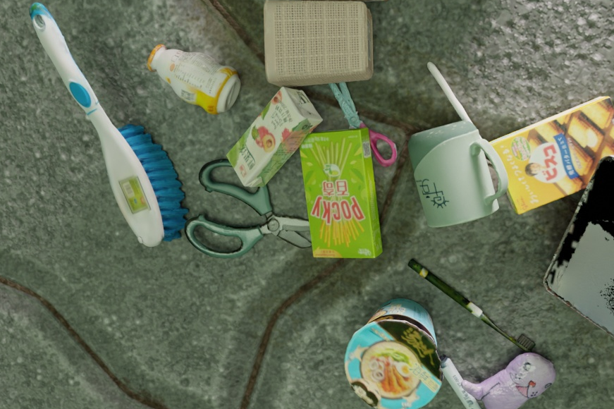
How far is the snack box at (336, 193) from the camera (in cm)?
78.5
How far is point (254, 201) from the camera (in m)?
0.811
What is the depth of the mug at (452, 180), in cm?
72.3
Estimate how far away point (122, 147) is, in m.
0.759
